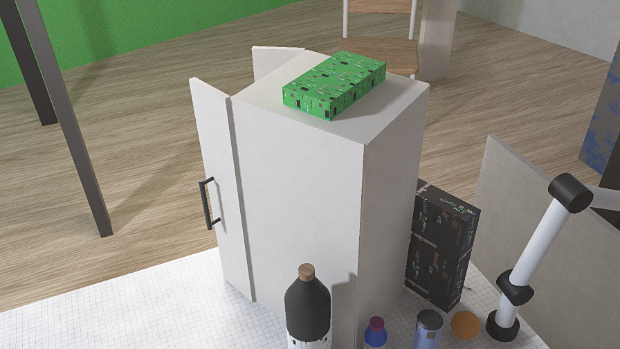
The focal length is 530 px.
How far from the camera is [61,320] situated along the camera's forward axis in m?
1.259

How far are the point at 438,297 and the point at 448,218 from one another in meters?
0.244

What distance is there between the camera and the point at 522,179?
5.090 ft

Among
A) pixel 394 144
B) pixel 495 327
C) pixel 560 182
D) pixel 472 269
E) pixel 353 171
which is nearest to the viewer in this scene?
pixel 353 171

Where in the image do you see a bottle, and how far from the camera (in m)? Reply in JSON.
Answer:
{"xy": [375, 334], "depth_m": 1.081}

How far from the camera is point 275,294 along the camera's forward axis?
1220 mm

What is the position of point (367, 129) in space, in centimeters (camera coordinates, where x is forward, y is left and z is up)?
(85.5, -9.3, 7.2)

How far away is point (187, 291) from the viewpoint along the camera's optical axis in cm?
132.1

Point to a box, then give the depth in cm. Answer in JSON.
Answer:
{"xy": [440, 245], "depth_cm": 116.1}

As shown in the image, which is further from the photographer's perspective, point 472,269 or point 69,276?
point 69,276

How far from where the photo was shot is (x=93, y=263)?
2341mm

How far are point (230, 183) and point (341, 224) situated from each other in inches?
10.34

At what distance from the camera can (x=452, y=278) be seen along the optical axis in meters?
1.182

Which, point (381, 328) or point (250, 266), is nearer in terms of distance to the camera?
point (381, 328)

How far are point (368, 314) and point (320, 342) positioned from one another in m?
0.153

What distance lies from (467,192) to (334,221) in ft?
6.154

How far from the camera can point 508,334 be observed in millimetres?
1166

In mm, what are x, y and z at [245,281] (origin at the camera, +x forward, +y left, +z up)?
(1259, 154, -254)

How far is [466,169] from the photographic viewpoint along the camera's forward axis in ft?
9.266
